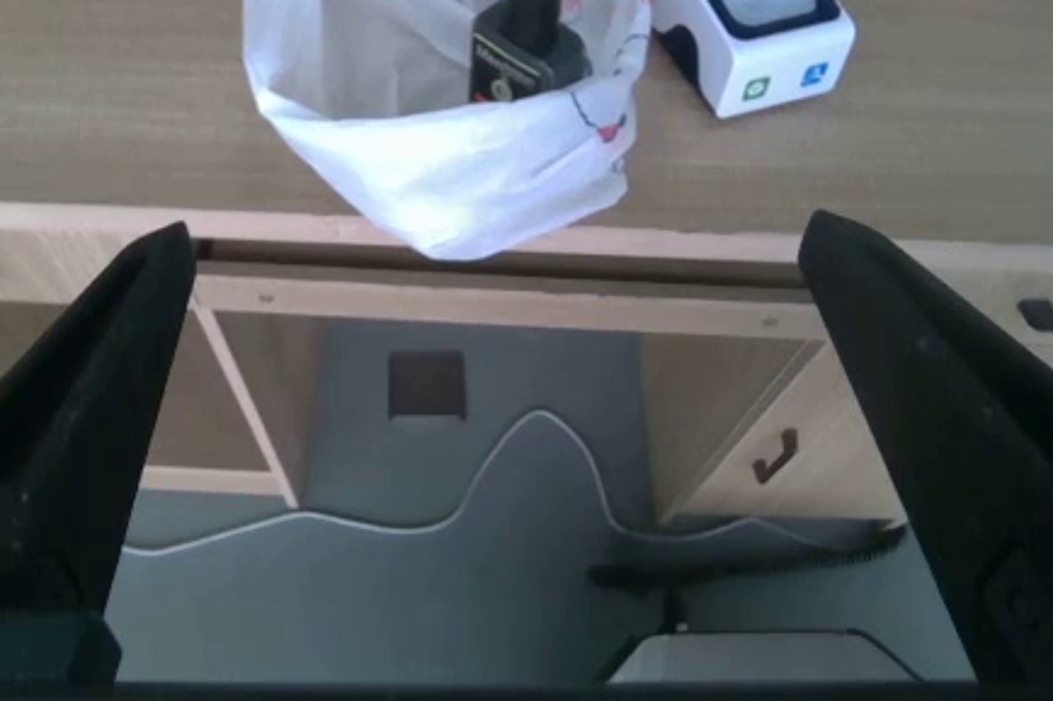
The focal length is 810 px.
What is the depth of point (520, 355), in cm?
124.6
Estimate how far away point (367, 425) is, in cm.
118.6
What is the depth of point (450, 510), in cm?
112.0
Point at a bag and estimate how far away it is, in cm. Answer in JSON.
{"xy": [445, 47], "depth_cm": 57.6}
